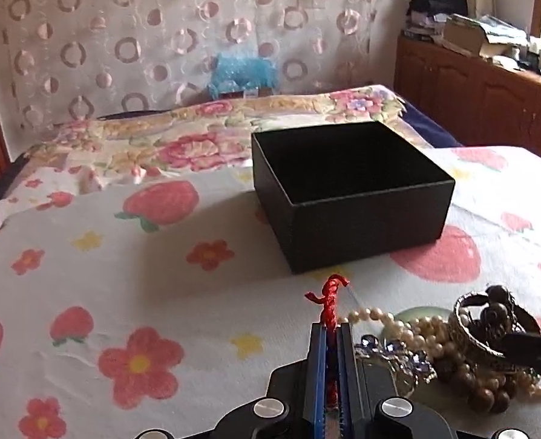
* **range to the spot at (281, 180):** 341 millimetres
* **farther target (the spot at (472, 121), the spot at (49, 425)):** the spot at (472, 121)
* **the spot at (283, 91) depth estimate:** 2096 millimetres
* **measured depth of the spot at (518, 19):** 1490 millimetres
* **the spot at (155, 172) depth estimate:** 941 millimetres
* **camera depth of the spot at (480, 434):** 145 millimetres
